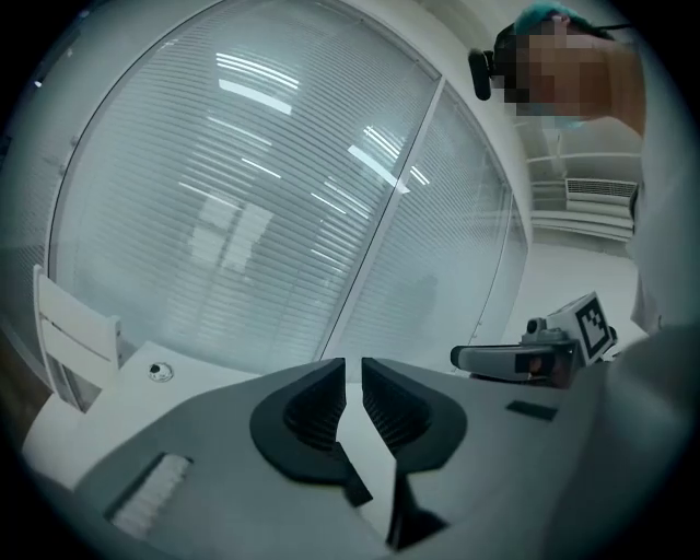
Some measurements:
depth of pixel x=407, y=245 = 0.592 m
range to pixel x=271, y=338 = 0.454 m
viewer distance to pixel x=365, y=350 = 0.618 m
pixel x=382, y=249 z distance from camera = 0.549 m
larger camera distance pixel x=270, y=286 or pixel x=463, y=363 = Pixel x=270, y=286
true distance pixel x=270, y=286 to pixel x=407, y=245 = 0.483 m
